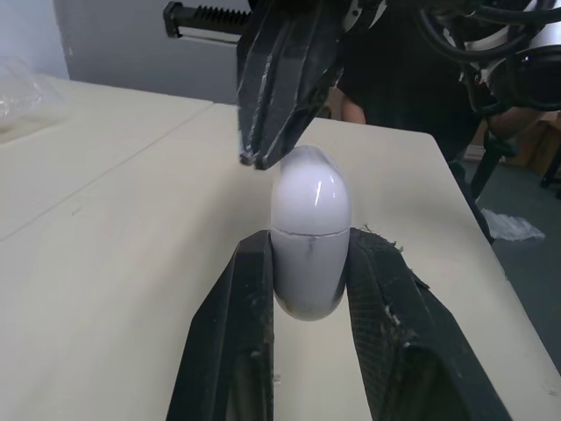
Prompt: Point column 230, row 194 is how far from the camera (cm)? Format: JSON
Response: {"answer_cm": 34.5}

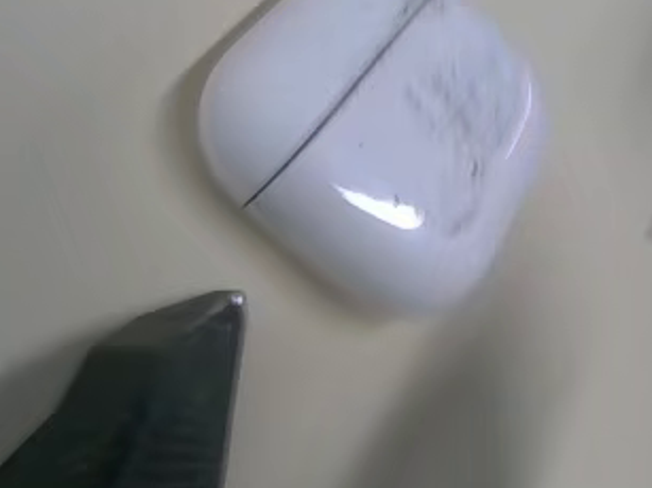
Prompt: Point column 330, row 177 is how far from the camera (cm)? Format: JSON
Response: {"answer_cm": 9.7}

